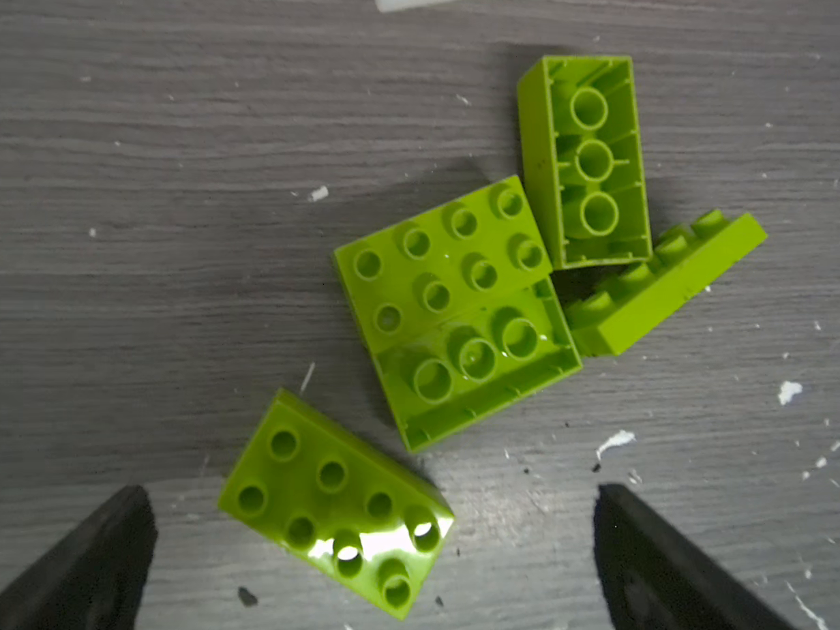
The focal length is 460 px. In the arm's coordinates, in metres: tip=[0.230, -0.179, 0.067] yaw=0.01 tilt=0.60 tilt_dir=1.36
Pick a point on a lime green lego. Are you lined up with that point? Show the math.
Lime green lego: pixel (316, 491)
Where the gripper would land if it went straight down: (341, 456)
Error right in the picture ≈ -0.007 m
Error up in the picture ≈ -0.009 m
Picture right, in the arm's axes = (cos(yaw), sin(yaw)) = (cos(0.01), sin(0.01)) = (1.000, 0.010)
Picture up, in the arm's axes = (-sin(yaw), cos(yaw)) = (-0.010, 1.000)
Move = error right · picture right + error up · picture up = -0.007 · (1.000, 0.010) + (-0.009) · (-0.010, 1.000) = (-0.007, -0.009) m
Target = tip + move = (0.230, -0.179) + (-0.007, -0.009) = (0.223, -0.188) m
Length of the move = √((-0.007)² + (-0.009)²) = 0.011 m
Lined up (within 0.02 m)? 0.011 < 0.02, so yes
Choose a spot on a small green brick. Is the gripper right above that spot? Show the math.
Small green brick: pixel (579, 133)
Where the gripper would land if it went straight down: (341, 456)
Error right in the picture ≈ 0.078 m
Error up in the picture ≈ 0.093 m
Picture right, in the arm's axes = (cos(yaw), sin(yaw)) = (cos(0.01), sin(0.01)) = (1.000, 0.010)
Picture up, in the arm's axes = (-sin(yaw), cos(yaw)) = (-0.010, 1.000)
Move = error right · picture right + error up · picture up = 0.078 · (1.000, 0.010) + 0.093 · (-0.010, 1.000) = (0.077, 0.094) m
Target = tip + move = (0.230, -0.179) + (0.077, 0.094) = (0.307, -0.085) m
Length of the move = √(0.077² + 0.094²) = 0.122 m
Lined up (within 0.02 m)? 0.122 ≥ 0.02, so no
